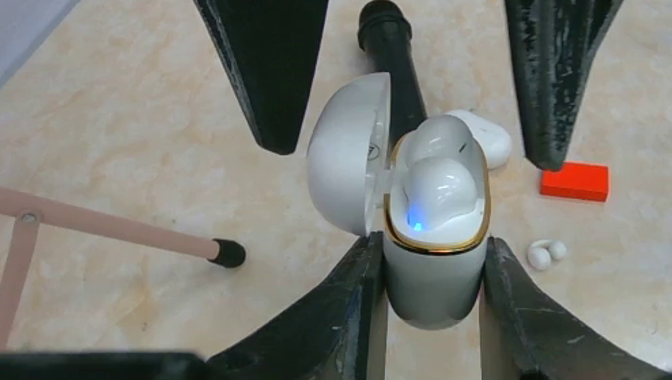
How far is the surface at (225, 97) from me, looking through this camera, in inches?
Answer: It's 22.2 in away.
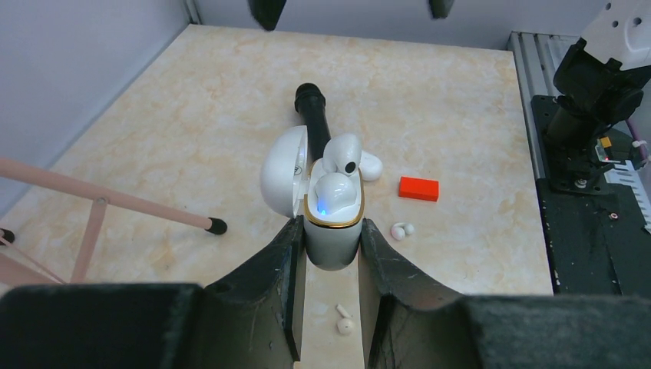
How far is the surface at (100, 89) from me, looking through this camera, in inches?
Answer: It's 24.0 in away.
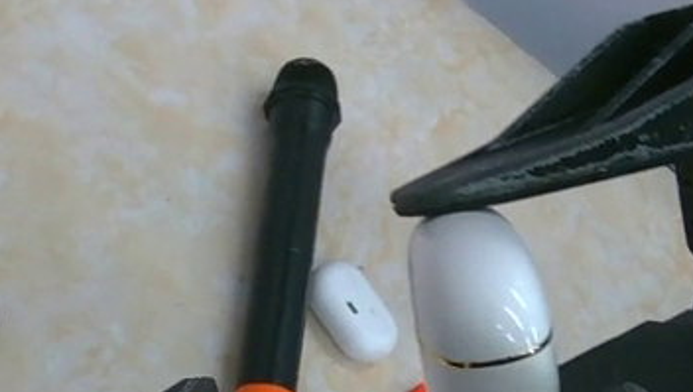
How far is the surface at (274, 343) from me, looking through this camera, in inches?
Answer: It's 18.1 in away.
